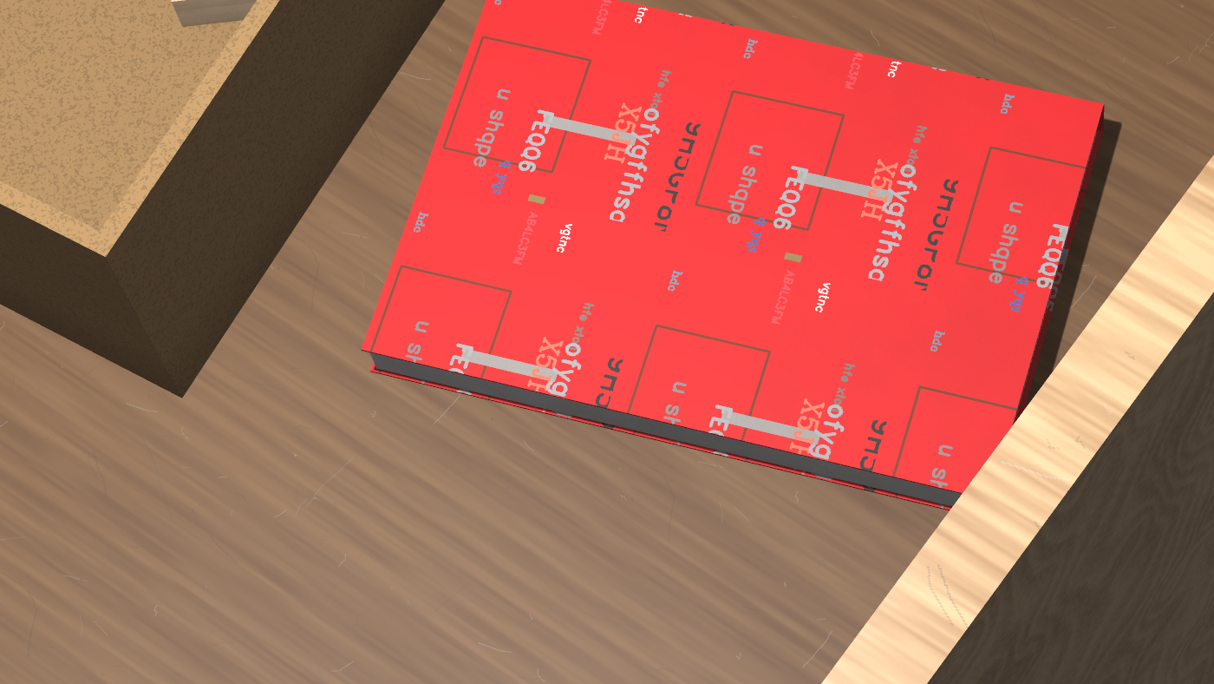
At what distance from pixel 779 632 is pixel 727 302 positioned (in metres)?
0.122

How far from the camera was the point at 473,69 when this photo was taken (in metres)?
1.411

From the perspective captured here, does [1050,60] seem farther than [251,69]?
Yes

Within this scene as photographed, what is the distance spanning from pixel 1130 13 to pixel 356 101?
291mm

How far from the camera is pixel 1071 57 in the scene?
1406mm

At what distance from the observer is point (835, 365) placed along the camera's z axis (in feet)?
4.410

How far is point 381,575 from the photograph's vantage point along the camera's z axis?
1353 millimetres

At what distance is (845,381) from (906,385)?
22 millimetres

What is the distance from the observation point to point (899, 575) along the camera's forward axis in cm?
133.0

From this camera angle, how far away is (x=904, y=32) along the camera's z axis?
141.9 cm

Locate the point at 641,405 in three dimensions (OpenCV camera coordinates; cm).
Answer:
(1.2, 2.3, 134.6)

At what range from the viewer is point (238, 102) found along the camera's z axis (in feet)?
4.339

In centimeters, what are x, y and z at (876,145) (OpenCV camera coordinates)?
(9.8, -7.2, 137.8)

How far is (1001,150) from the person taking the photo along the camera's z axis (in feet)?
4.500

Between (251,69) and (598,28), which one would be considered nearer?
(251,69)

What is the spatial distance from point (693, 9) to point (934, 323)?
170mm

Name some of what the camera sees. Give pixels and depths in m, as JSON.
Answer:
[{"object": "book", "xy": [739, 243], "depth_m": 1.368}]
